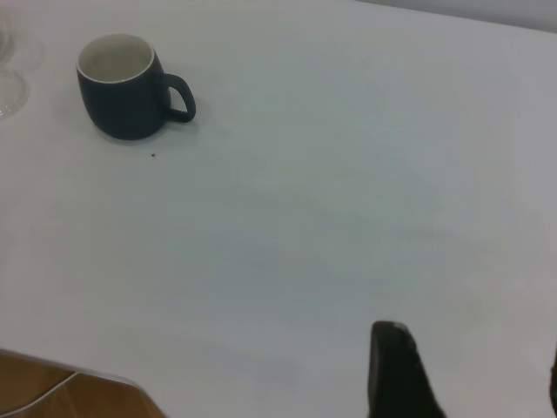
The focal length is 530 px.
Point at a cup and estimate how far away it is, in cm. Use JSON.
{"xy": [124, 83], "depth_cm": 52.6}
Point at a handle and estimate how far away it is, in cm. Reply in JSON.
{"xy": [171, 80], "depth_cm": 56.6}
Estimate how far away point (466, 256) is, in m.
0.51
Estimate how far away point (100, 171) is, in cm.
57.4
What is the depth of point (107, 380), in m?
0.46
